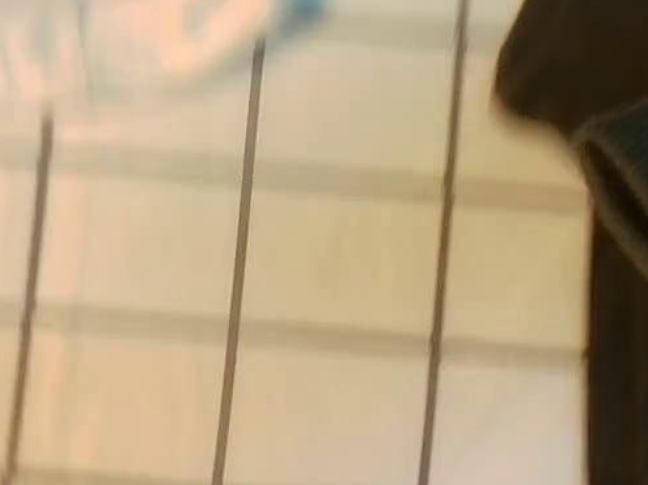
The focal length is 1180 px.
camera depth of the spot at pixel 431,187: 11.0 inches
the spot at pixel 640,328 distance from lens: 10.9 inches
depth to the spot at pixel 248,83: 11.1 inches
